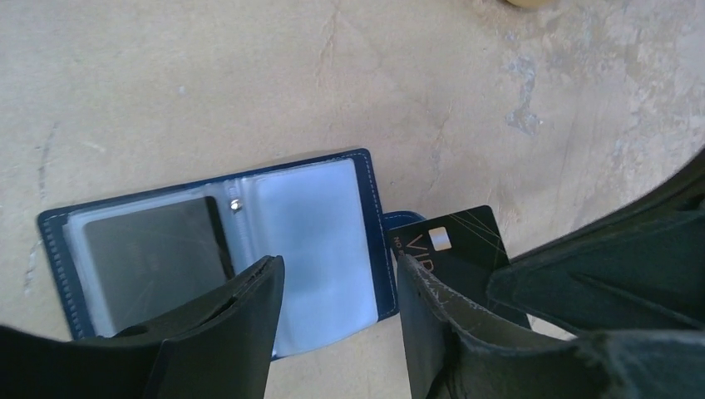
From where the picture was taken, the spot at column 399, row 120 is about 22.0 centimetres away.
From where the picture was taken, the spot at column 503, row 282 is about 15.7 centimetres away.
From where the picture was taken, the spot at column 353, row 226 is about 19.5 centimetres away.
From where the picture was taken, the spot at column 377, row 288 is about 21.1 centimetres away.
From where the picture was taken, the spot at column 406, row 238 is about 17.7 centimetres away.
